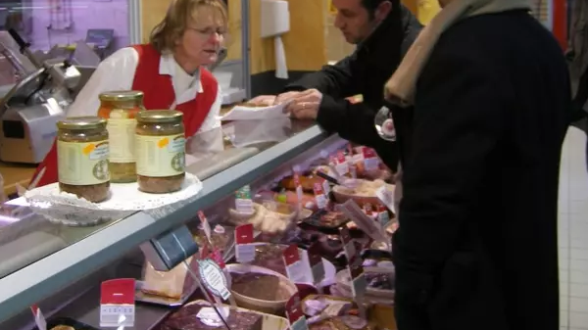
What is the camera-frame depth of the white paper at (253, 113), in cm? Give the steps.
Edges: (223, 115), (284, 111)
Actual span across the line of sight ≈ 22.0 cm
Span in pixels = √((284 - 223)² + (115 - 111)²) = 61 px
Focal length ≈ 700 px
Depth = focal length × actual span / span in pixels = 700 × 22.0 / 61 = 252.5 cm
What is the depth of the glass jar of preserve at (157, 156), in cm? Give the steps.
Edges: (160, 110), (160, 193)
Actual span across the line of sight ≈ 17.8 cm
Span in pixels = 193 - 110 = 83 px
Depth = focal length × actual span / span in pixels = 700 × 17.8 / 83 = 150.1 cm
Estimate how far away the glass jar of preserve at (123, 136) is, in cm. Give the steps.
Edges: (120, 90), (120, 183)
Actual span across the line of sight ≈ 20.8 cm
Span in pixels = 183 - 90 = 93 px
Depth = focal length × actual span / span in pixels = 700 × 20.8 / 93 = 156.6 cm
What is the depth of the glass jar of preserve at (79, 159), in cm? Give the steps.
Edges: (89, 116), (92, 202)
Actual span across the line of sight ≈ 17.2 cm
Span in pixels = √((92 - 89)² + (202 - 116)²) = 86 px
Depth = focal length × actual span / span in pixels = 700 × 17.2 / 86 = 140.0 cm
